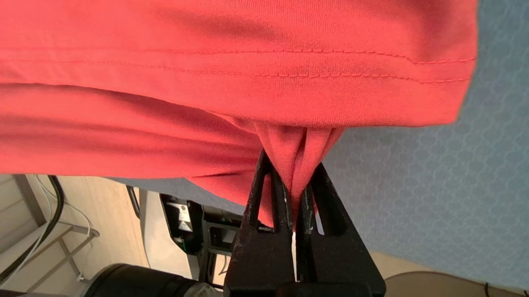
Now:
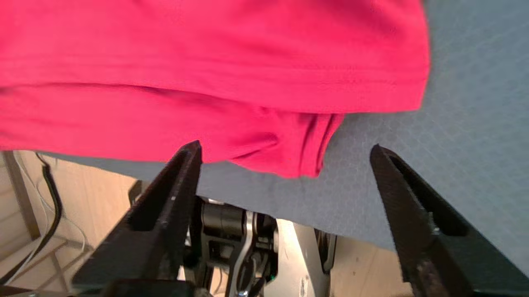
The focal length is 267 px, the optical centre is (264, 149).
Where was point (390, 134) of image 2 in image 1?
[410, 141]
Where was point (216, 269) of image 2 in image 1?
[219, 255]
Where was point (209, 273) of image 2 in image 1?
[212, 259]
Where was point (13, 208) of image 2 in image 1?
[16, 196]
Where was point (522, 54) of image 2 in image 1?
out of view
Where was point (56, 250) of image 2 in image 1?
[63, 235]
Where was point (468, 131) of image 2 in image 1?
[513, 138]
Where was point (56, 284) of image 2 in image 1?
[67, 267]
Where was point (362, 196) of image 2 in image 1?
[371, 209]
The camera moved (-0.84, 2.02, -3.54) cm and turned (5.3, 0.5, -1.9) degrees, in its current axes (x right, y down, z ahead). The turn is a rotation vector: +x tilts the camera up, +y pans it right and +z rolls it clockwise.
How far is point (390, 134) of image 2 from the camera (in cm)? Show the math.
Match in image 1: (410, 141)
Lens distortion: small
With the camera's turn undone = (410, 141) rotated by (-5.3, -0.5, 1.9) degrees = (407, 170)
Disparity in y = 170 − 134 = 36 px
Pixels from centre = 170 − 149 = 21 px
Depth = (focal length × move down − pixels from centre × move ahead) ÷ disparity = (267 × 2.02 − 21 × (-3.54)) ÷ 36 = (539.34 − (-74.34)) ÷ 36 = 613.68 ÷ 36 = 17.0 cm
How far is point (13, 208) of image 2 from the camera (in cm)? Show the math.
Match in image 1: (16, 196)
Lens distortion: small
With the camera's turn undone = (16, 196) rotated by (-5.3, -0.5, 1.9) degrees = (5, 214)
Disparity in x = 5 − 13 = -8 px, too small to triangulate
Depth by eye ≈ 131.3 cm
